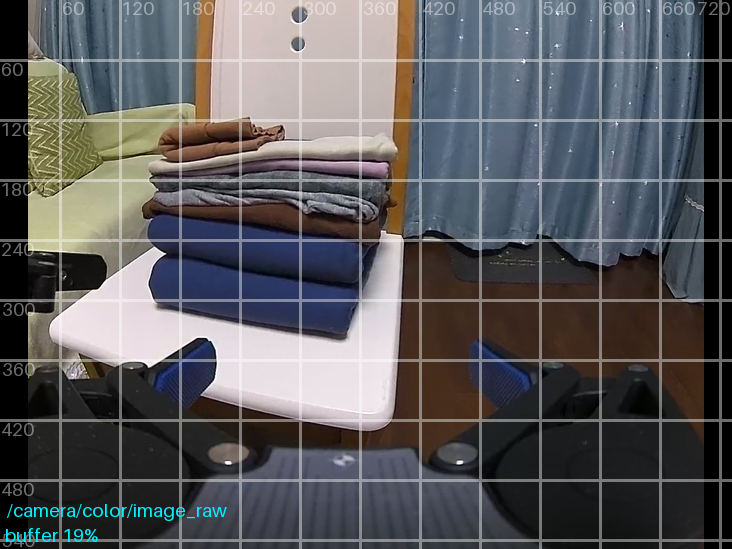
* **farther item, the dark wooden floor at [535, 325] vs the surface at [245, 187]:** The dark wooden floor at [535, 325]
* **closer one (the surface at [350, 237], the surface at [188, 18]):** The surface at [350, 237]
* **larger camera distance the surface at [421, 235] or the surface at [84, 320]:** The surface at [421, 235]
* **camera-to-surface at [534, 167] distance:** 53.1 inches
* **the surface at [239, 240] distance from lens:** 15.7 inches
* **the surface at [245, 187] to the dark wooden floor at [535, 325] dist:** 42.1 inches
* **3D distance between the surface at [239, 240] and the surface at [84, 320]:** 9.5 inches
